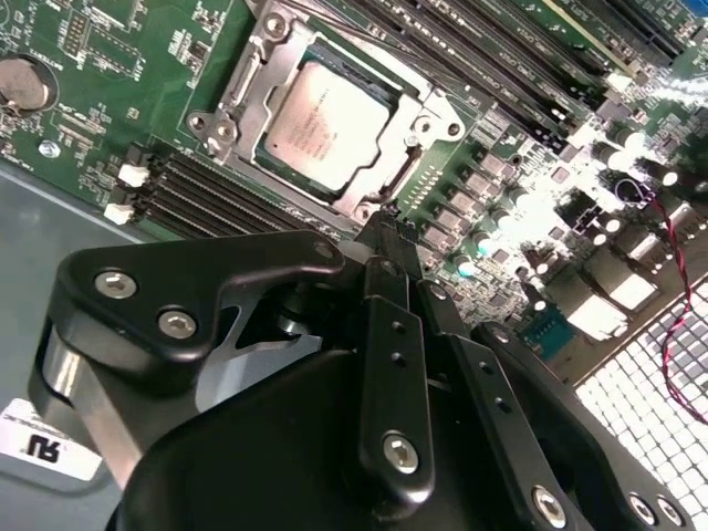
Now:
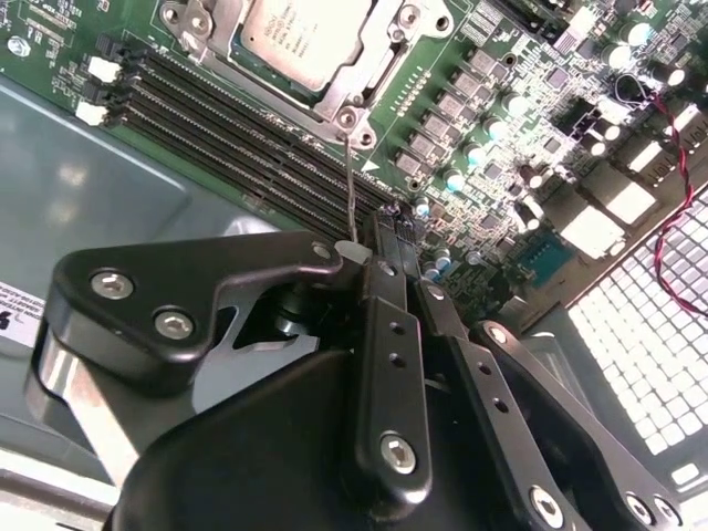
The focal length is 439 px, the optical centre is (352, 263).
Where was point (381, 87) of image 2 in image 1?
[397, 186]
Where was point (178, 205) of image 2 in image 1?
hidden
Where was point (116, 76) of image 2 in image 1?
[145, 180]
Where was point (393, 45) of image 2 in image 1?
[408, 150]
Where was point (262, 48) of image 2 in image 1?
[285, 153]
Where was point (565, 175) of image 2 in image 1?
[568, 258]
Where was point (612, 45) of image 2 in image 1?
[610, 148]
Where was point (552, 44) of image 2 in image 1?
[557, 153]
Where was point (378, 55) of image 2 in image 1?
[395, 159]
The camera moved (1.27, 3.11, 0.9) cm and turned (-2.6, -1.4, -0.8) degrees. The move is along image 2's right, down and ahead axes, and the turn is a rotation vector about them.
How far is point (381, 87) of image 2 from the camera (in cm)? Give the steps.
Match in image 1: (397, 186)
Lens distortion: small
Without the rotation = (397, 186) rotated by (2.6, 1.4, 0.8) degrees = (410, 166)
Parallax in y = 166 - 87 = 79 px
Pixels from centre = 166 - 263 = -97 px
Depth = (focal length · move down - pixels from centre · move ahead) / parallax = (439 · 3.11 - (-97) · 0.9) / 79 = (1365.29 - (-87.3)) / 79 = 1452.59 / 79 = 18.4 cm
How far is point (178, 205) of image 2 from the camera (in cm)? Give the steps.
Match in image 1: hidden, so can't triangulate
Depth ≈ 20.3 cm
